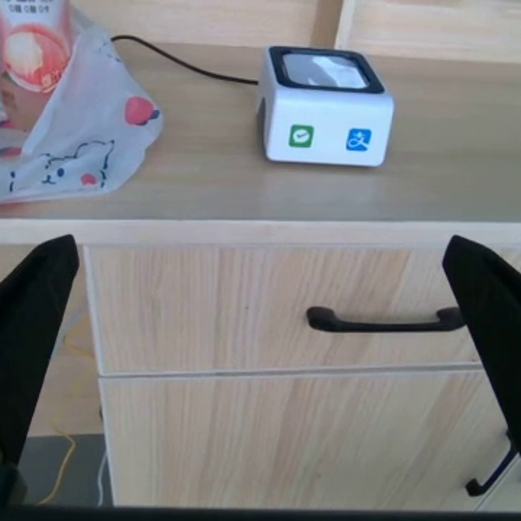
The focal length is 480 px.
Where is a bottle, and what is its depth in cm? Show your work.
Position in the image: (32, 22)
Edges: (2, 65), (68, 58)
Size in the image = sqrt((68 - 2)^2 + (65 - 58)^2) = 66 px
True size ≈ 5.0 cm
Distance = focal length * true size / size in the image = 480 * 5.0 / 66 = 36.4 cm
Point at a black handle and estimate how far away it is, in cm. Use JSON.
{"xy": [324, 320], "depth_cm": 36.3}
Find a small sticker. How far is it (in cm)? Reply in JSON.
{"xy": [303, 130], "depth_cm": 37.0}
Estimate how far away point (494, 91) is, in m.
0.629
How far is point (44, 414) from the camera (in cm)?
113.5
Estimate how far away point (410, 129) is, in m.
0.483
